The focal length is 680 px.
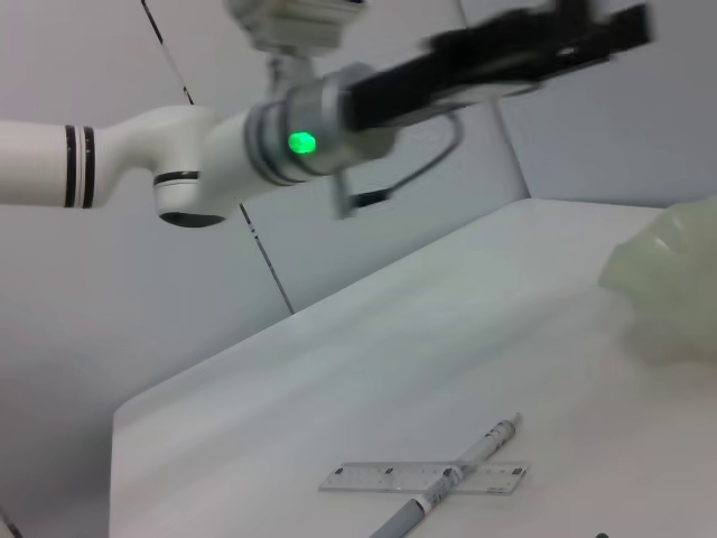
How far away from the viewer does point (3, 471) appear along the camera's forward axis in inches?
30.72

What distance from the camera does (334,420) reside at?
55.3cm

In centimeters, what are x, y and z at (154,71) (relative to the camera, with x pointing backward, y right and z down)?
(-77.3, -24.0, -22.5)

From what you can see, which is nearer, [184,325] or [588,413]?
[588,413]

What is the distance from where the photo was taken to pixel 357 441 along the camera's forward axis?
51.0 cm

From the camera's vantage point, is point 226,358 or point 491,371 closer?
point 491,371

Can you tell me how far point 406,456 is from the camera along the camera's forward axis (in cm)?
46.5

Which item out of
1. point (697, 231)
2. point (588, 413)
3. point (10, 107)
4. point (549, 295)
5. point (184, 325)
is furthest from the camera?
point (184, 325)

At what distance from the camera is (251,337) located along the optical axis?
83.7 centimetres

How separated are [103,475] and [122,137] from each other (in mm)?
505

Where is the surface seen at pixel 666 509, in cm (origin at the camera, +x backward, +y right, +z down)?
(-33.3, 14.6, 11.6)

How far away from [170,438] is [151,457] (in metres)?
0.027

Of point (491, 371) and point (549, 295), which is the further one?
point (549, 295)

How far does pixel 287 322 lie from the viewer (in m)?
0.838

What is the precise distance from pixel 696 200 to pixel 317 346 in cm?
40.3

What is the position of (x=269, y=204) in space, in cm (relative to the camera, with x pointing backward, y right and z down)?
(-84.5, -12.0, -8.2)

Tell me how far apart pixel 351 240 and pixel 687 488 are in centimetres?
59.2

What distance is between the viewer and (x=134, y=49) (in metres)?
0.763

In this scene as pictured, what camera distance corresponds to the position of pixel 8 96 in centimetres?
72.4

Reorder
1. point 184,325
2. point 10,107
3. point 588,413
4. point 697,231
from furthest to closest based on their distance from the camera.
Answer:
point 184,325 > point 10,107 > point 697,231 > point 588,413

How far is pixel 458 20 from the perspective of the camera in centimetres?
85.8

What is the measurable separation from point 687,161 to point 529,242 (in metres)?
0.180

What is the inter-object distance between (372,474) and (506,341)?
173 mm
